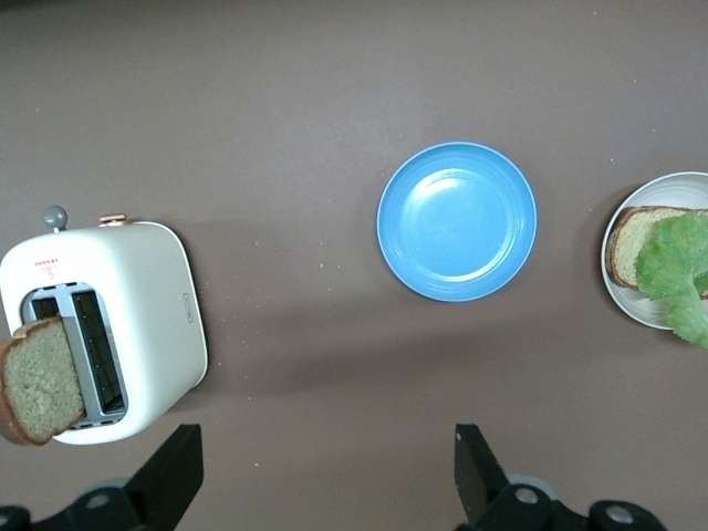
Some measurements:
In the actual world, the spot at pixel (547, 403) is how far from the spot at pixel (615, 464)? Use centimeters.
Answer: 13.4 cm.
In the actual world, the spot at pixel (11, 314) is how far from the spot at pixel (99, 107)? Use centimeters.
Answer: 28.5 cm.
In the actual world, the spot at pixel (531, 427) is how far from the spot at pixel (374, 386)? Use centimeters.
Answer: 22.5 cm.
Compared with the spot at pixel (560, 44), is the spot at pixel (11, 314) closer to the camera? Return a boolean.
Answer: True
What's the range from the camera to the spot at pixel (547, 403)? Use centimeters.
Answer: 58.5 cm.
The spot at pixel (615, 464) is how far from the camera? Use centimeters.
Answer: 59.4 cm.
Does the spot at pixel (99, 107) fall at a range of less than 130 cm from the camera? Return a boolean.
Answer: True
Let me know the depth of the spot at pixel (374, 386). Use centimeters.
Answer: 58.9 cm.
